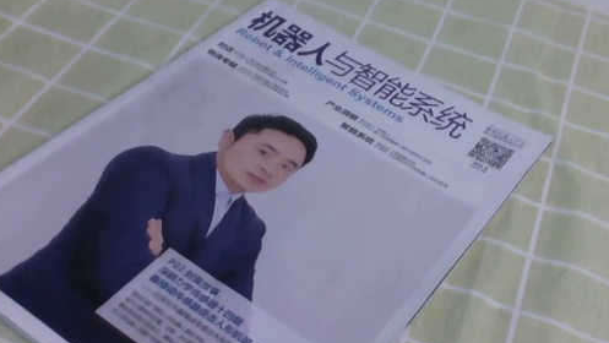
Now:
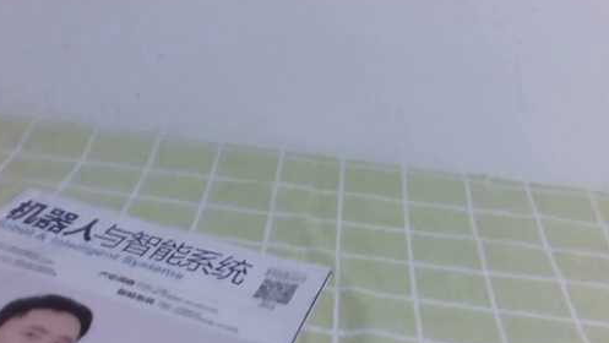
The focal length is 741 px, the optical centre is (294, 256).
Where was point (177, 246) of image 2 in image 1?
[401, 86]
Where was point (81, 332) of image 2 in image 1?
[306, 159]
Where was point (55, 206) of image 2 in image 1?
[293, 21]
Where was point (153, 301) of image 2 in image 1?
[372, 141]
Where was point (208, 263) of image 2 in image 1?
[429, 110]
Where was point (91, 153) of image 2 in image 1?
out of view
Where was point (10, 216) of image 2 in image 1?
[252, 25]
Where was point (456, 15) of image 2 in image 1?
out of view
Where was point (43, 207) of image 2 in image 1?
[282, 21]
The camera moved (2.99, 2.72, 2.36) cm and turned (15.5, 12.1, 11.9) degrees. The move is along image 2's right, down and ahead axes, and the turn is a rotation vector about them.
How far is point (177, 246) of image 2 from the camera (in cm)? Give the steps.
In image 1: (401, 86)
Lens distortion: small
Corrected for the turn = (401, 86) rotated by (-15.5, -12.1, -11.9) degrees = (227, 287)
Disparity in x = 227 - 177 = 50 px
Pixels from centre = 227 - 294 = -67 px
Depth = (focal length · move right - pixels from centre · move ahead) / disparity = (741 · 2.99 - (-67) · 2.36) / 50 = (2215.59 - (-158.12)) / 50 = 2373.71 / 50 = 47.5 cm
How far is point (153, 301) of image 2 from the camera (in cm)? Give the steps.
In image 1: (372, 141)
Lens distortion: small
Corrected for the turn = (372, 141) rotated by (-15.5, -12.1, -11.9) degrees = (211, 345)
Disparity in x = 211 - 153 = 58 px
Pixels from centre = 211 - 294 = -83 px
Depth = (focal length · move right - pixels from centre · move ahead) / disparity = (741 · 2.99 - (-83) · 2.36) / 58 = (2215.59 - (-195.88)) / 58 = 2411.47 / 58 = 41.6 cm
